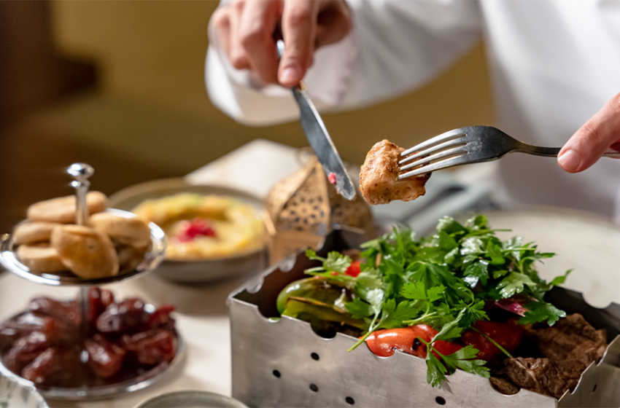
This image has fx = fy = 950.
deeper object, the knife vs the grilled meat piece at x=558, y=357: the knife
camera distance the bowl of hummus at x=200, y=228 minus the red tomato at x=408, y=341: 365 mm
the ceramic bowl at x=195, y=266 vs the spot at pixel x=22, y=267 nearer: the spot at pixel x=22, y=267
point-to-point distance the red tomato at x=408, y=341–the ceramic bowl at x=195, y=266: 296 mm
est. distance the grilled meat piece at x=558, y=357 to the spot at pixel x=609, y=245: 258 mm
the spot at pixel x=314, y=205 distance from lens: 827 mm
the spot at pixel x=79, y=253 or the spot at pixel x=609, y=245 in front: the spot at pixel x=79, y=253
